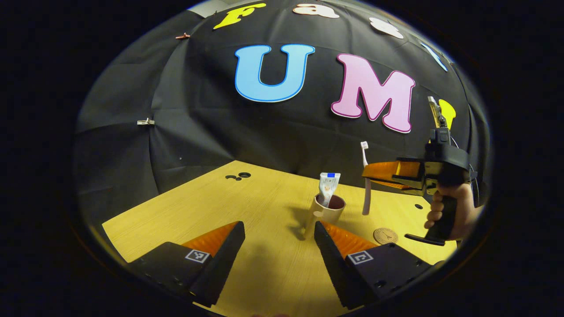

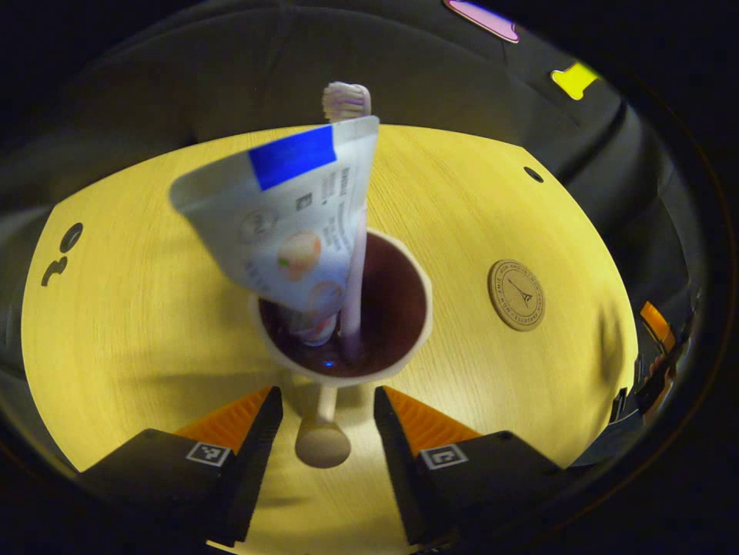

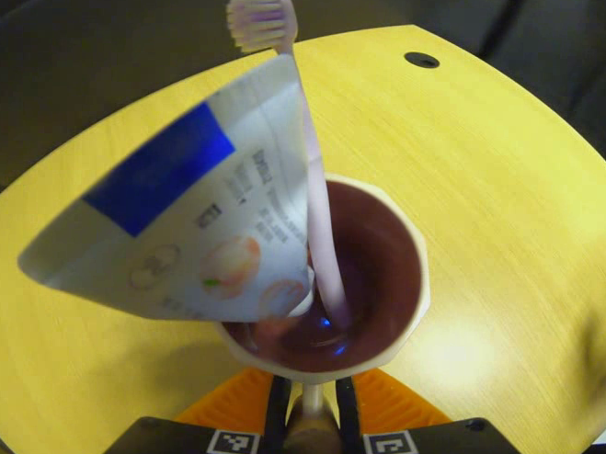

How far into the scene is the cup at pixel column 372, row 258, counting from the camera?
roughly 125 mm
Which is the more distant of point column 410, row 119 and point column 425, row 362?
point column 410, row 119
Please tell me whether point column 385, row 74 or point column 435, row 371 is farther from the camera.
point column 385, row 74
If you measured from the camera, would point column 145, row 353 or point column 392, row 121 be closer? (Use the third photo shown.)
point column 145, row 353
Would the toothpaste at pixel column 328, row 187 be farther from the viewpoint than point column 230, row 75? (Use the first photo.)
no
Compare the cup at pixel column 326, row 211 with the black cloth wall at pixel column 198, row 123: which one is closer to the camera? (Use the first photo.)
the cup
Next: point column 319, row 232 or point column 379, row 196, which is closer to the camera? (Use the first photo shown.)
point column 319, row 232
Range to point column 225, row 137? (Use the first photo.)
roughly 598 mm
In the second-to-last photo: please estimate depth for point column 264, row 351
roughly 166 mm
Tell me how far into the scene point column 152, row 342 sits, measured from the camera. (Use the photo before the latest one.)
roughly 138 mm
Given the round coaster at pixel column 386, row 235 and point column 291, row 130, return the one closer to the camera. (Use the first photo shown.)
the round coaster at pixel column 386, row 235
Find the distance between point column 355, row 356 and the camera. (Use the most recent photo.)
roughly 97 mm
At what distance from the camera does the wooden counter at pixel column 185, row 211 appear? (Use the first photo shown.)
roughly 274 mm
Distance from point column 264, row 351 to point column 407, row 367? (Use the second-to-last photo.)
roughly 115 mm
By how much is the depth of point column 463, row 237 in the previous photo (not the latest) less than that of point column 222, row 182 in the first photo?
183 mm
